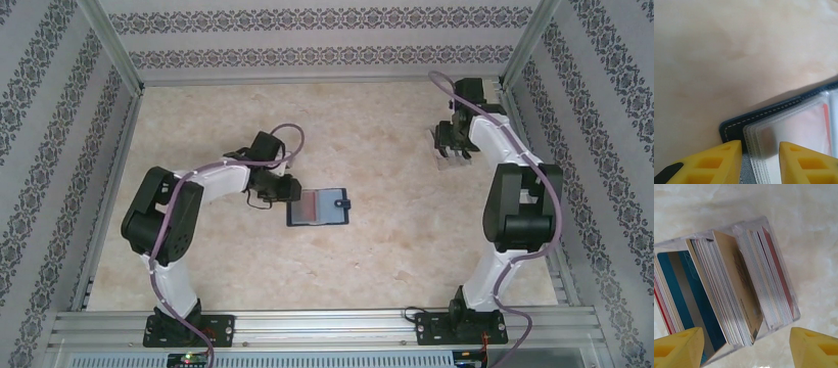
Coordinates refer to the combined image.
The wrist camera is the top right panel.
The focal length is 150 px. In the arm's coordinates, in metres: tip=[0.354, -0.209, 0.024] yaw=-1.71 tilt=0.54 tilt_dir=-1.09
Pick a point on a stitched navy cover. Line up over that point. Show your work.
Stitched navy cover: at (733, 124)
Going straight down, the gripper lands at: (756, 144)
Gap right in the picture ≈ -0.014 m
Gap up in the picture ≈ 0.015 m
Picture right, in the arm's axes = (cos(yaw), sin(yaw)) = (cos(-1.71), sin(-1.71)) = (-0.139, -0.990)
Picture up, in the arm's axes = (-sin(yaw), cos(yaw)) = (0.990, -0.139)
Move = gap right × picture right + gap up × picture up = -0.014 × (-0.139, -0.990) + 0.015 × (0.990, -0.139) = (0.017, 0.012) m
Goal = tip + move = (0.354, -0.209) + (0.017, 0.012) = (0.371, -0.197) m
Distance to move = √(0.017² + 0.012²) = 0.021 m
Lined up already (within 0.02 m)? 0.021 ≥ 0.02, so no
